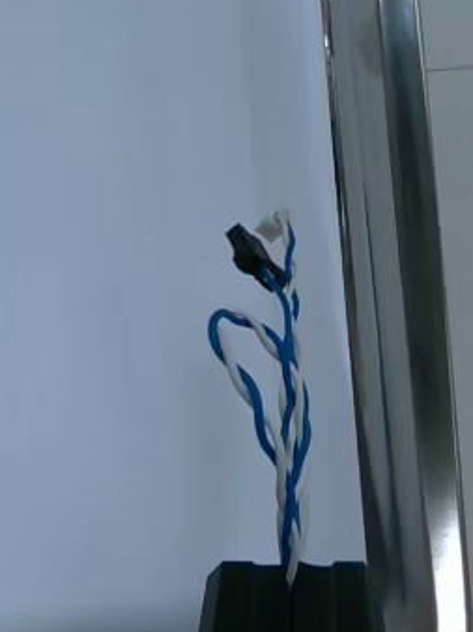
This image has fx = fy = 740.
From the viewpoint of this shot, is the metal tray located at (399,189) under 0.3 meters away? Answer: yes
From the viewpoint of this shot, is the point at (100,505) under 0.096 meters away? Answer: no
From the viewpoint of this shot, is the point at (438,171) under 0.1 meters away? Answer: no
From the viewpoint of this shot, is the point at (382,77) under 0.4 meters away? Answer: yes
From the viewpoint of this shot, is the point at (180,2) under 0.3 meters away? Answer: yes
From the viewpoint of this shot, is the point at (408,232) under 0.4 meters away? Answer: yes
